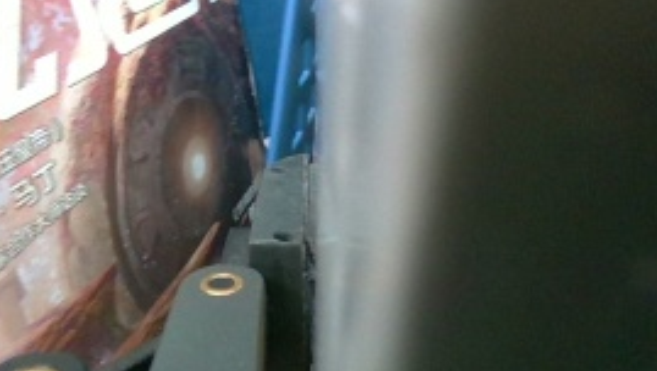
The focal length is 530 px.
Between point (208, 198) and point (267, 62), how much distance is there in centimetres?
7.2

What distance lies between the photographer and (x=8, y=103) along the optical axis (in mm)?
110

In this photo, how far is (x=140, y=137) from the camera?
15.5cm

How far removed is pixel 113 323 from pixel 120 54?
75 millimetres

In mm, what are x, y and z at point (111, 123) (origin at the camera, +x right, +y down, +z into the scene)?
(-60, -17, 143)

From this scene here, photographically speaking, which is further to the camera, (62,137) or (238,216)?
(238,216)

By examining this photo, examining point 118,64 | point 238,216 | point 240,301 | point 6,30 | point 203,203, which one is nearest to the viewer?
point 240,301

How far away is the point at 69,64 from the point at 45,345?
0.220 ft

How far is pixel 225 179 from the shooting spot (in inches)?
8.35

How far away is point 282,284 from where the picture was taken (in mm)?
91

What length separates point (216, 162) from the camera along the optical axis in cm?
20.2

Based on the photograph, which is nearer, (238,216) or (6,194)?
(6,194)

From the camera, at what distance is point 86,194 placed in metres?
0.135

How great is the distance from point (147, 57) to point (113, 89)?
19mm

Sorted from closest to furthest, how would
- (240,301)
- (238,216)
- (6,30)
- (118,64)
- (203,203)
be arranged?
(240,301) < (6,30) < (118,64) < (203,203) < (238,216)

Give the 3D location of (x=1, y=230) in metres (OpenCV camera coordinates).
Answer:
(-0.070, 0.010, 0.110)

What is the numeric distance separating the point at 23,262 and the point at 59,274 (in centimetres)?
1.2

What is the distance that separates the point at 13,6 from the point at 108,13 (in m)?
0.032

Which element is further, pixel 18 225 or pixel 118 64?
pixel 118 64

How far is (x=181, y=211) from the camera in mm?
180

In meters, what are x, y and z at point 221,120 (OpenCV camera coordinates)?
(-0.042, -0.025, 0.206)

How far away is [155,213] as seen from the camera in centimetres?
16.4

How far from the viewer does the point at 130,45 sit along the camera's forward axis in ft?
0.490
